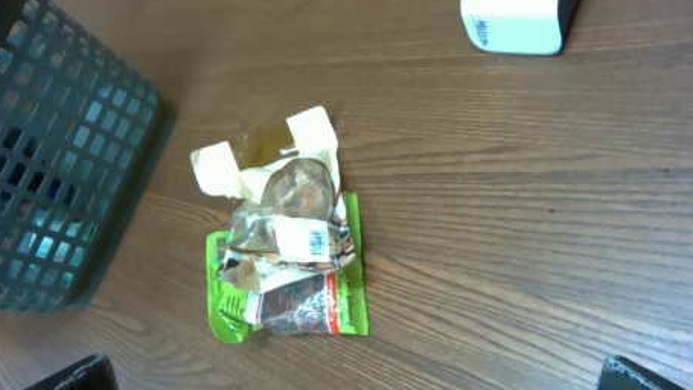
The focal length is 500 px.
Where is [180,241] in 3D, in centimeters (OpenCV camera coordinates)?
(-21.3, 6.0, 63.7)

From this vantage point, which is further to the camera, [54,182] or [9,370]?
[9,370]

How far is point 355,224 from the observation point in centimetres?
48.1

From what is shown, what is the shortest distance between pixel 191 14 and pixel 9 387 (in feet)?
2.179

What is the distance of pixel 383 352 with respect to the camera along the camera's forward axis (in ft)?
1.384

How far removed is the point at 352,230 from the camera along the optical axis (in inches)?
18.74

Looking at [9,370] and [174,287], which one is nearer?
[174,287]

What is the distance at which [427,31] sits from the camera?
0.540m

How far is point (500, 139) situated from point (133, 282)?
50.5 centimetres

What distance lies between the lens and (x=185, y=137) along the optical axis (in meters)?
0.729

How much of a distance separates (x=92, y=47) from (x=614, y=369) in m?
0.697

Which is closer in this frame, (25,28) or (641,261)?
(641,261)

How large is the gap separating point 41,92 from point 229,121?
222 millimetres

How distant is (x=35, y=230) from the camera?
0.613 meters

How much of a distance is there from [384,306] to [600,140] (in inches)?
8.88

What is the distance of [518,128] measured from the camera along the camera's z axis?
17.02 inches

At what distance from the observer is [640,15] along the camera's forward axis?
41.0 cm

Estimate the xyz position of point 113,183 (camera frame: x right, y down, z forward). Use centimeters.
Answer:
(-32.1, -1.6, 68.5)

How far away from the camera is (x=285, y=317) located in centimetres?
44.5

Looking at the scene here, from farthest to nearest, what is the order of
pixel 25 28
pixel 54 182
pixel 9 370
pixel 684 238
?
1. pixel 9 370
2. pixel 54 182
3. pixel 25 28
4. pixel 684 238

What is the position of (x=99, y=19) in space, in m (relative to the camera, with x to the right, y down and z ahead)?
(-0.491, -0.350, 0.988)

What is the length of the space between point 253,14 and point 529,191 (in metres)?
0.533

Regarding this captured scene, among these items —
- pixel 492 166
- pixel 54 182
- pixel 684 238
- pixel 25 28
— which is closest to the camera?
pixel 684 238
